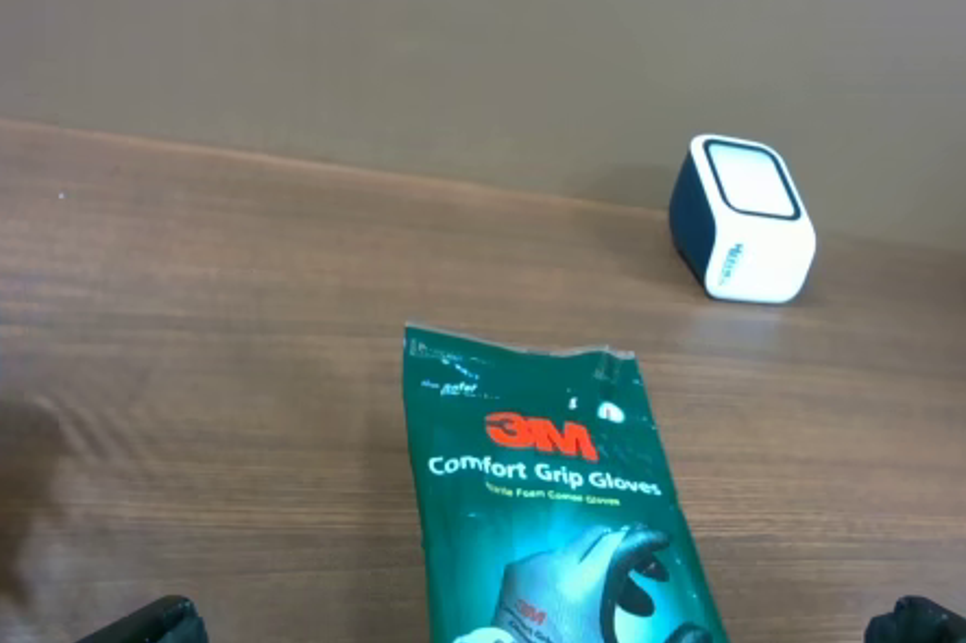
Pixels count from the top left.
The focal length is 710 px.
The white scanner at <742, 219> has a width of 0.111 m.
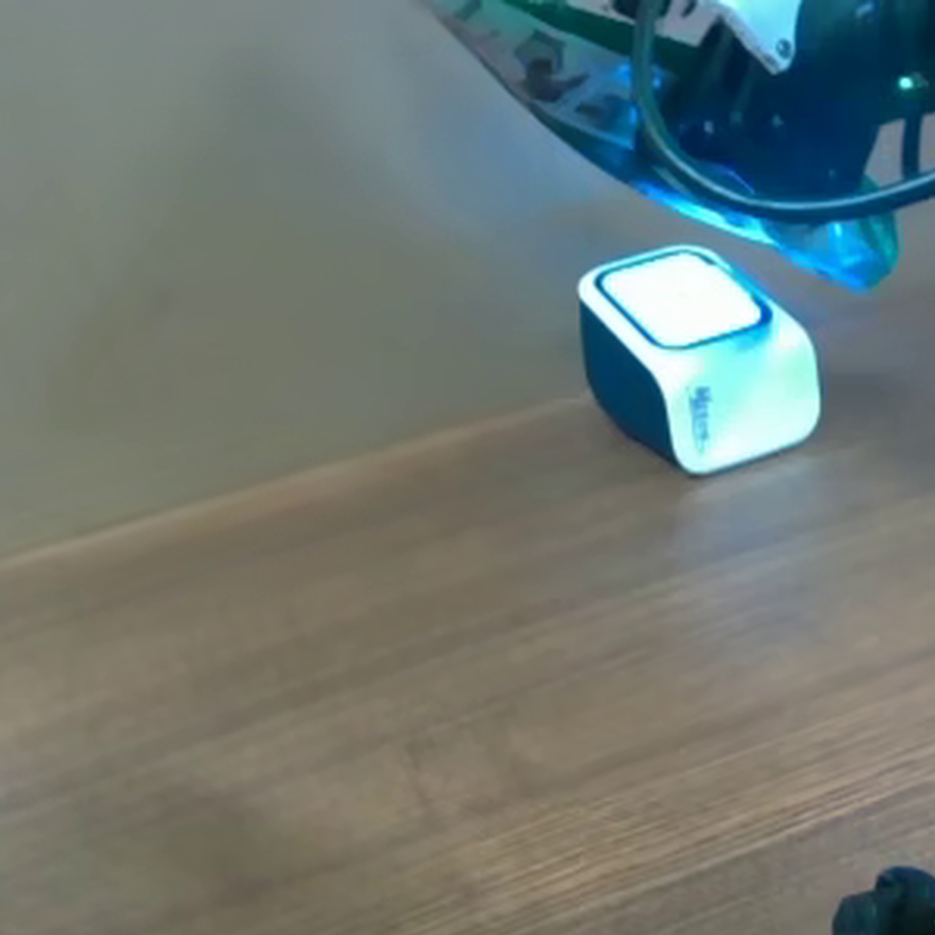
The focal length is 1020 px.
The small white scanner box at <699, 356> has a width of 0.117 m.
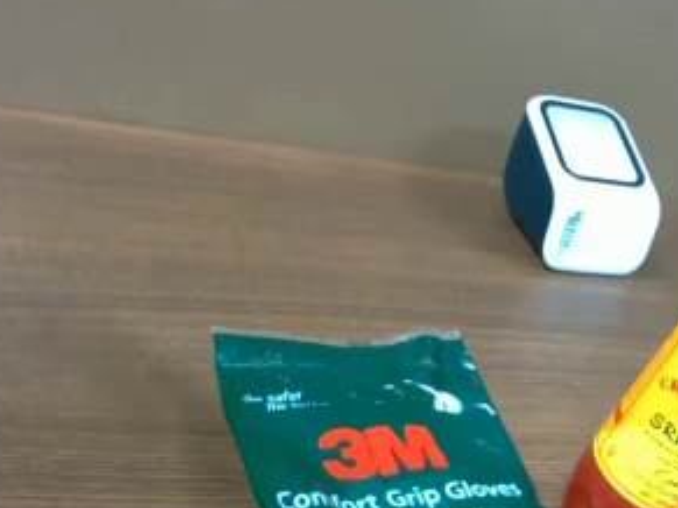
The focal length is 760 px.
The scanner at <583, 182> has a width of 0.116 m.
